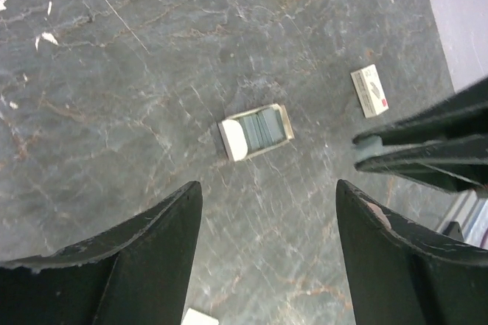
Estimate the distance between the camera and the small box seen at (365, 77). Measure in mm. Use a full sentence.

In this image, the depth of the small box seen at (365, 77) is roughly 353 millimeters.

